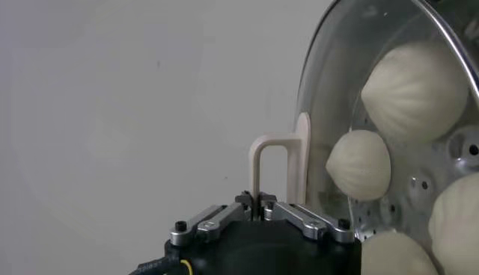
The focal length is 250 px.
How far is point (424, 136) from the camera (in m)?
0.178
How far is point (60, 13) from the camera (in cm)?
48.4
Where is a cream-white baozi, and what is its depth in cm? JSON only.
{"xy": [358, 164], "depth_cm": 24.7}
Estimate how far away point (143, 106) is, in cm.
49.7
